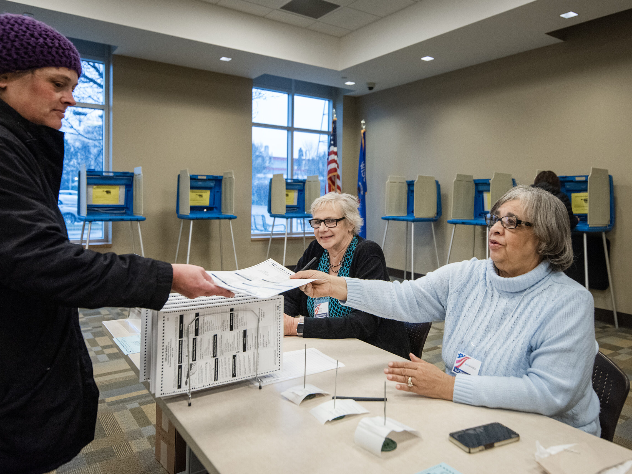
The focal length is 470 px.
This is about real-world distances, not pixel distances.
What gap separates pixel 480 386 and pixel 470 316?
0.98 ft

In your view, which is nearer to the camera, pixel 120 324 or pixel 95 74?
pixel 120 324

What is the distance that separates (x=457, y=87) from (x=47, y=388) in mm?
6334

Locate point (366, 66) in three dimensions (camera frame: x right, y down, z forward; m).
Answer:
(0.64, -2.19, 6.04)

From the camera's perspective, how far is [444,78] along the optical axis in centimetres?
648

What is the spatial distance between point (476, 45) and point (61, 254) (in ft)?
17.4

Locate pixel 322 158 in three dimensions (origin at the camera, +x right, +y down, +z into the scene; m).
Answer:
(0.12, -1.36, 8.16)

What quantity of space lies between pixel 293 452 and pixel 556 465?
51 centimetres

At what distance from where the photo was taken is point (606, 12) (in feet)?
14.0

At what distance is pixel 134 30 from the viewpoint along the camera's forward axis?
15.8 ft

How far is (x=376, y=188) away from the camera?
7704 millimetres

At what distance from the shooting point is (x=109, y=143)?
593cm

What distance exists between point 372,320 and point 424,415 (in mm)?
745

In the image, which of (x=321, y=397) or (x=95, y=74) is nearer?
(x=321, y=397)

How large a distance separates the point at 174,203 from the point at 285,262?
1.94 m

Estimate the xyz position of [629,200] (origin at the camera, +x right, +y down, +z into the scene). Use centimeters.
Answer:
(303, -35, 463)

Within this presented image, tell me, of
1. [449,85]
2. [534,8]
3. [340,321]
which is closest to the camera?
[340,321]

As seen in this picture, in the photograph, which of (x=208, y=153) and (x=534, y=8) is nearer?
(x=534, y=8)

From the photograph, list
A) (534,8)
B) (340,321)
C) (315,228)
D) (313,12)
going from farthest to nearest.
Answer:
1. (313,12)
2. (534,8)
3. (315,228)
4. (340,321)

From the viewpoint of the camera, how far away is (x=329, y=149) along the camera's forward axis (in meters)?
6.85

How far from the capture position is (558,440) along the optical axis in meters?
1.06

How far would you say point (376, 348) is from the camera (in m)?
1.69

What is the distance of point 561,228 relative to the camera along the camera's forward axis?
56.0 inches
